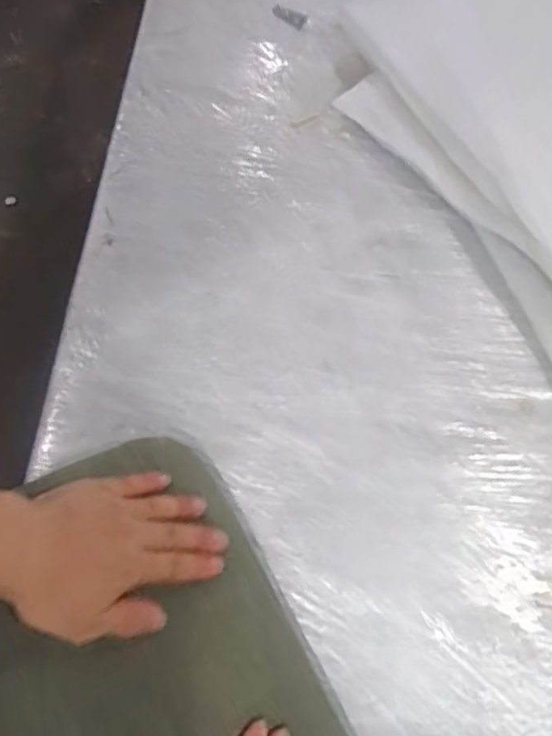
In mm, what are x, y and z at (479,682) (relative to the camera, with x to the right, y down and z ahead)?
(173, 260, 618)

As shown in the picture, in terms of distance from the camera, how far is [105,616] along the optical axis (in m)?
0.500

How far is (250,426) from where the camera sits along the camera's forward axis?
65.0 centimetres

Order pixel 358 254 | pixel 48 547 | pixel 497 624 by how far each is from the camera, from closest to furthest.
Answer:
pixel 48 547 < pixel 497 624 < pixel 358 254

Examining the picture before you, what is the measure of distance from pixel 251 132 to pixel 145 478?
433 millimetres

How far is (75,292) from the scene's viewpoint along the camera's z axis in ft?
2.179

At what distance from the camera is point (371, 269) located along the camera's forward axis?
693 mm

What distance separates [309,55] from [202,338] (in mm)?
414

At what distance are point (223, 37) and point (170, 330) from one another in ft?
1.381

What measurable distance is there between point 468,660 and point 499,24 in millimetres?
653

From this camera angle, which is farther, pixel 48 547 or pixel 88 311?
pixel 88 311

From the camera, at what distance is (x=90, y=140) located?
1.424 metres

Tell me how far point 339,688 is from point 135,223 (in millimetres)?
502

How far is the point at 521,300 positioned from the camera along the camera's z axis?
0.678 metres

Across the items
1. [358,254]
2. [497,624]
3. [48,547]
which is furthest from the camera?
[358,254]

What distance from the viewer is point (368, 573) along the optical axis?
0.629 meters

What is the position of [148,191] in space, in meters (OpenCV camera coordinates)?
(-0.159, -0.220, 0.709)

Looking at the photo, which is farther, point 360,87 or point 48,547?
point 360,87

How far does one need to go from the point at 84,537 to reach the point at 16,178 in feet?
4.022

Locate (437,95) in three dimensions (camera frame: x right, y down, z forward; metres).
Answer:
(0.194, -0.329, 0.687)

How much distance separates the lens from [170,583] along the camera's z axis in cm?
54.2

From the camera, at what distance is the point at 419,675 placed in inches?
24.30
